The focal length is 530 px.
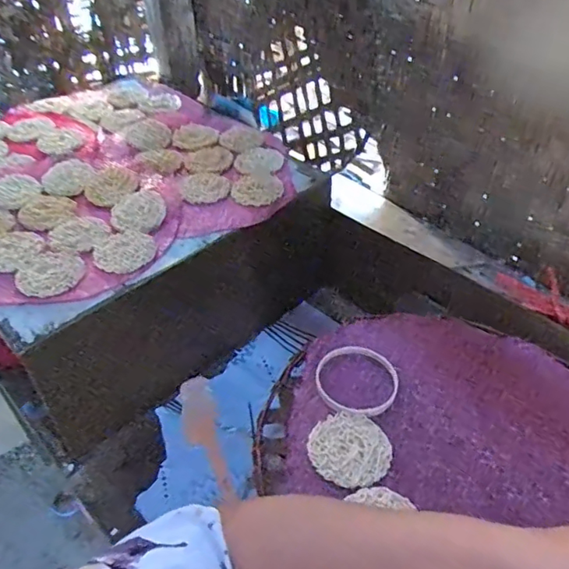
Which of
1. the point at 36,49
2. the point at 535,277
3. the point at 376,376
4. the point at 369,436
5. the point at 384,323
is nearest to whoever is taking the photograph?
the point at 369,436

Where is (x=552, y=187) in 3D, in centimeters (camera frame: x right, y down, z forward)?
(40.0, -14.5, 78.8)

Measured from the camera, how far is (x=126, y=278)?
685mm

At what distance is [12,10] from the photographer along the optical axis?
3.489ft

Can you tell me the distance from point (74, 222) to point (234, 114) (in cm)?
69.2

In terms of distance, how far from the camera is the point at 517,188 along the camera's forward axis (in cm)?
83.8

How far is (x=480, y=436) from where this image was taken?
1.794 feet

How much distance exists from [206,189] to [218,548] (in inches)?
22.97

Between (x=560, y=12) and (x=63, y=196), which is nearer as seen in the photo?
(x=560, y=12)

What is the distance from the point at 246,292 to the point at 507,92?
0.496m

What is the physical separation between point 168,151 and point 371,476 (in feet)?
2.109

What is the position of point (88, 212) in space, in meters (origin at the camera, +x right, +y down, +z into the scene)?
(-0.291, -0.107, 0.782)

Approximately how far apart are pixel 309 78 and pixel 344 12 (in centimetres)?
13.8

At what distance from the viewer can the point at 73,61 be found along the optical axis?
1.234 metres

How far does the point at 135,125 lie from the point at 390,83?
0.461m

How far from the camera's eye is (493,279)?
0.874m

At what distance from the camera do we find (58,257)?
2.309 ft

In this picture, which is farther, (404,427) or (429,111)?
(429,111)

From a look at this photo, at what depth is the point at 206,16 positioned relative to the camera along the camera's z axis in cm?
125.3

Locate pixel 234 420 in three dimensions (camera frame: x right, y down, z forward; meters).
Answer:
(-0.077, 0.210, 0.813)

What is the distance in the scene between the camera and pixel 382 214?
1006 mm

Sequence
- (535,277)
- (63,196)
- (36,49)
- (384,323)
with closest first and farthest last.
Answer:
(384,323), (63,196), (535,277), (36,49)

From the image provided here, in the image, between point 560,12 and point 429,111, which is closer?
point 560,12
